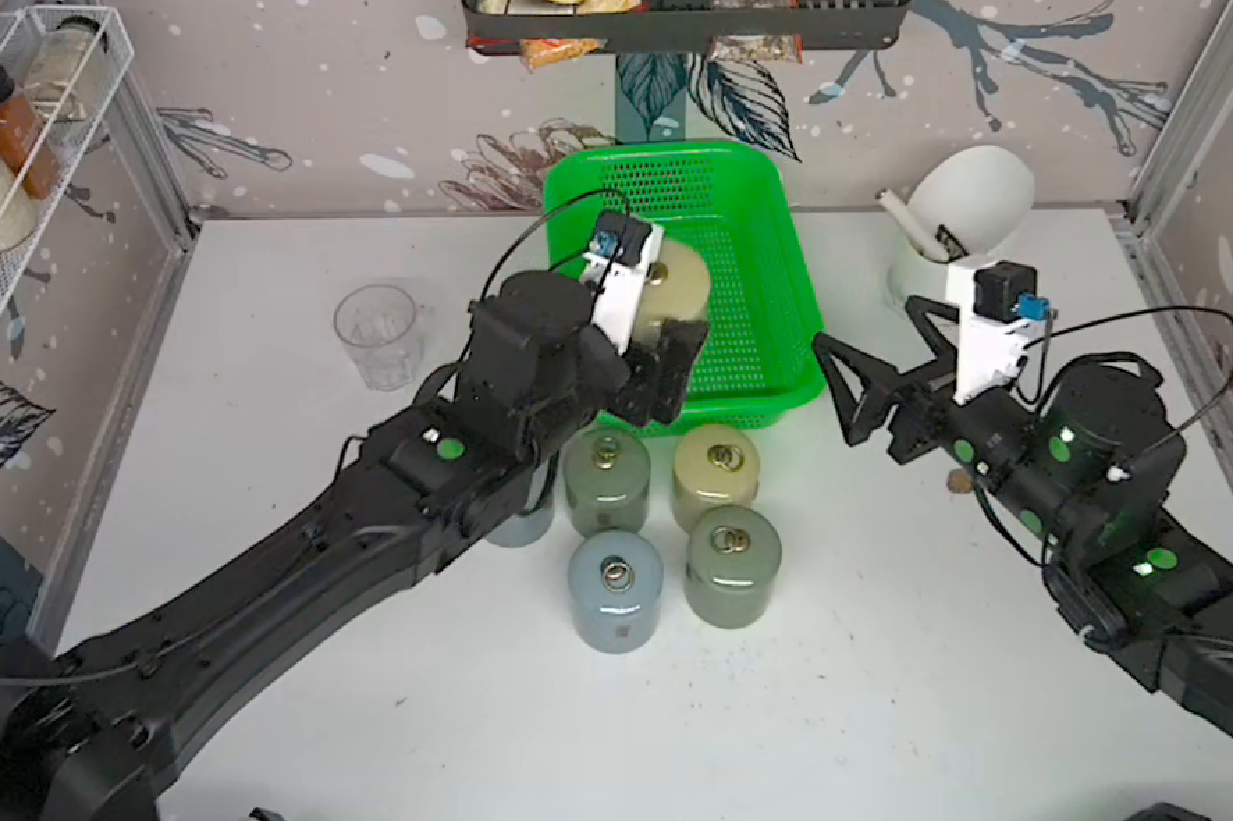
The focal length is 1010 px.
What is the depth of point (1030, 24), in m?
1.120
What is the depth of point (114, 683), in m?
0.435
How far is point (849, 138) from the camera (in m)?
1.216
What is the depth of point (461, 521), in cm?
56.5
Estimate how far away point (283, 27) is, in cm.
108.6
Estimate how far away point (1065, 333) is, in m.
0.617
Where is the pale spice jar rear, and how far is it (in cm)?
(68, 64), 86.1 cm
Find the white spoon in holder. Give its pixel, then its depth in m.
(887, 198), 1.040 m
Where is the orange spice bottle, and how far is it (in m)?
(14, 128), 0.766 m
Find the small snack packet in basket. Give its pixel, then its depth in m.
(750, 45), 0.905 m
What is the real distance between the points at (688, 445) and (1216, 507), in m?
0.529
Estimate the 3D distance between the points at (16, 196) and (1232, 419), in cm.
118.8
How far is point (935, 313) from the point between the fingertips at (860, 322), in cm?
5.6
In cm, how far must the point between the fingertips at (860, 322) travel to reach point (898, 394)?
9.7
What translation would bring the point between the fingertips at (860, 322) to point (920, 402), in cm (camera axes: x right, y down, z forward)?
1.5, 4.9, -9.6
